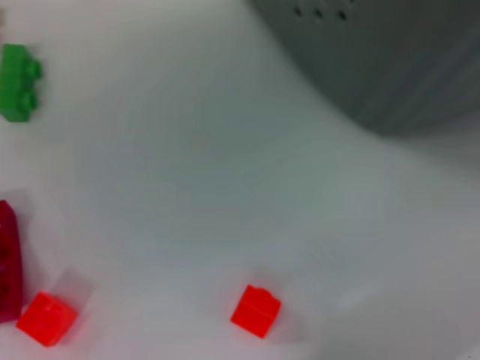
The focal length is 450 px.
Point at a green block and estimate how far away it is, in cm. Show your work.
Location: (20, 69)
Opposite edges: (20, 45), (20, 121)
Size in pixels = 121 - 45 = 76 px
Real size ≈ 3.6 cm
Depth = focal length * real size / size in pixels = 450 * 3.6 / 76 = 21.3 cm
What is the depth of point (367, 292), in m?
0.20
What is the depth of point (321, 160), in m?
0.21
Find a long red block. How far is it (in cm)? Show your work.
Location: (13, 285)
Opposite edges: (11, 208), (11, 319)
Size in pixels = 319 - 208 = 111 px
Real size ≈ 4.7 cm
Depth = focal length * real size / size in pixels = 450 * 4.7 / 111 = 19.1 cm
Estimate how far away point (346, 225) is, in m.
0.21
